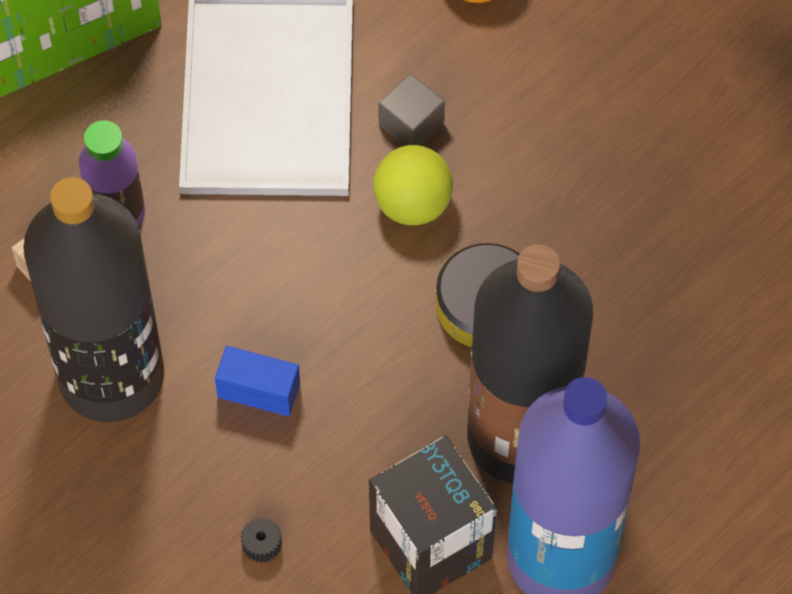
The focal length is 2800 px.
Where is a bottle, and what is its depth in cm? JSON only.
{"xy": [523, 349], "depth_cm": 203.7}
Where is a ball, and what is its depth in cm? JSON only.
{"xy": [413, 185], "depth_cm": 230.1}
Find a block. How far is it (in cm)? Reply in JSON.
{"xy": [257, 380], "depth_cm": 224.9}
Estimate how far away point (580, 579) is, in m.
2.155
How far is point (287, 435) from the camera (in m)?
2.272
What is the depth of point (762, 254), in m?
2.343
